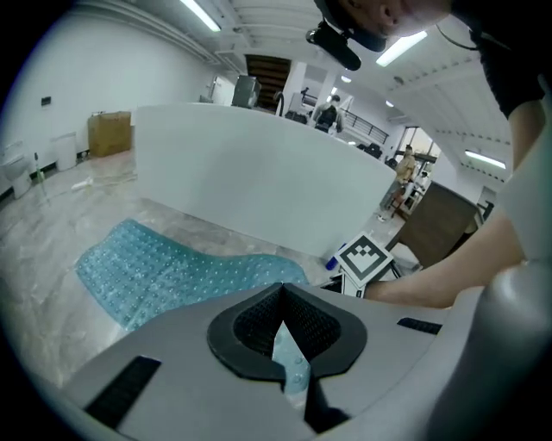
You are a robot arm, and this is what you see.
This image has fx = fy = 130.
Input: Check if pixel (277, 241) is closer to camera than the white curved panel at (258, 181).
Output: No
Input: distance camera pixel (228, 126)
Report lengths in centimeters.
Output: 43 centimeters
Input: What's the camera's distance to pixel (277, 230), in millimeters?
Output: 640 millimeters
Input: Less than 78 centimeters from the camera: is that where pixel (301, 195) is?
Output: Yes
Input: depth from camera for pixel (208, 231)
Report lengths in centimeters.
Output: 58 centimeters
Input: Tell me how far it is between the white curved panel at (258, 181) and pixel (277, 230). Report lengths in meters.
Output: 0.25 meters
